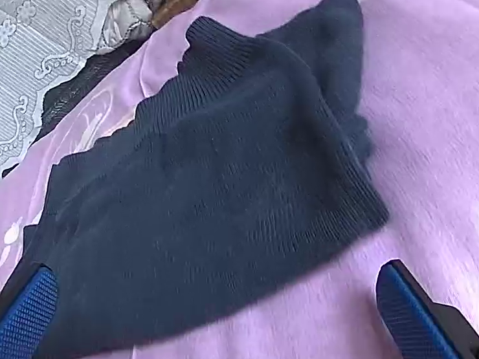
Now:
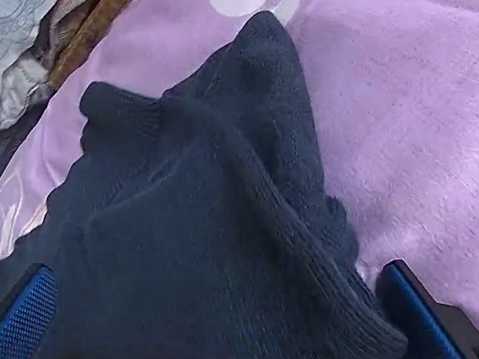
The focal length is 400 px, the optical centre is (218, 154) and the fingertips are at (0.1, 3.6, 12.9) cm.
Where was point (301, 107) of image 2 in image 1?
[356, 55]
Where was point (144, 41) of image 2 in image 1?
out of view
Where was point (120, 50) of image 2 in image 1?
[226, 2]
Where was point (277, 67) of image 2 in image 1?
[345, 28]
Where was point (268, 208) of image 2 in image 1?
[320, 119]
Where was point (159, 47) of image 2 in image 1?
[260, 4]
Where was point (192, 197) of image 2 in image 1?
[263, 108]
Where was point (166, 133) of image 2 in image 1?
[252, 64]
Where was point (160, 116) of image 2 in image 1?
[250, 50]
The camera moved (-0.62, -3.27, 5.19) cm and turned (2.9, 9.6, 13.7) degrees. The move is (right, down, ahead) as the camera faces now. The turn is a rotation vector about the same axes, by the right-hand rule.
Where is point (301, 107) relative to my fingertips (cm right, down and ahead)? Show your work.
Same point in image 1: (356, 55)
Lens distortion: too large to triangulate
Depth by eye ≈ 14.0 cm
Right of the camera = (x − centre x) × depth ÷ focal length = (301 − 218) × 14.0 ÷ 400 = 2.9 cm
Down from the camera = (y − centre y) × depth ÷ focal length = (107 − 154) × 14.0 ÷ 400 = -1.6 cm
Offset = (right, down, depth) − fingertips = (2.9, -1.6, 14.0) − (0.1, 3.6, 12.9) = (2.8, -5.2, 1.1) cm
Is that point where the fingertips would close? no
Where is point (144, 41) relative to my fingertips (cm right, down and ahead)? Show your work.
Same point in image 1: out of view, so can't triangulate
Depth by eye ≈ 26.3 cm
Right of the camera ≈ -5.0 cm
Down from the camera ≈ -7.7 cm
Offset = (right, down, depth) − fingertips = (-5.0, -7.7, 26.3) − (0.1, 3.6, 12.9) = (-5.1, -11.3, 13.4) cm
Is that point where the fingertips would close? no
